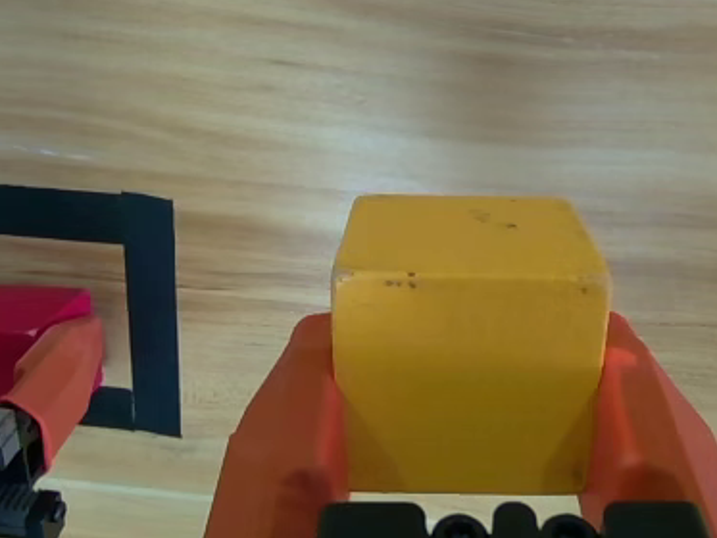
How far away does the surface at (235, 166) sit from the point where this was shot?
It's about 0.282 m away.
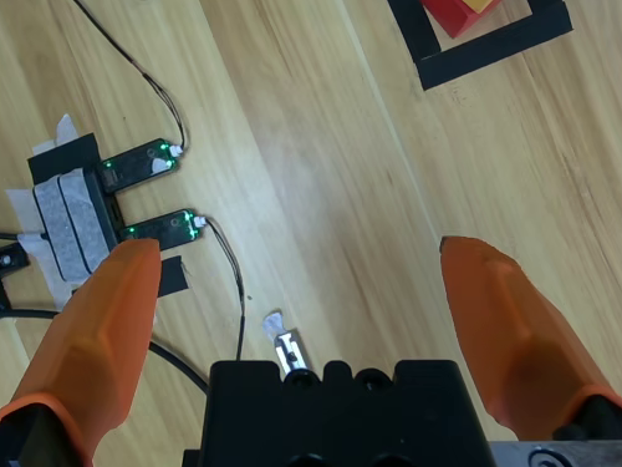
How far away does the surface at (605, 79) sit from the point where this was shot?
It's about 0.327 m away.
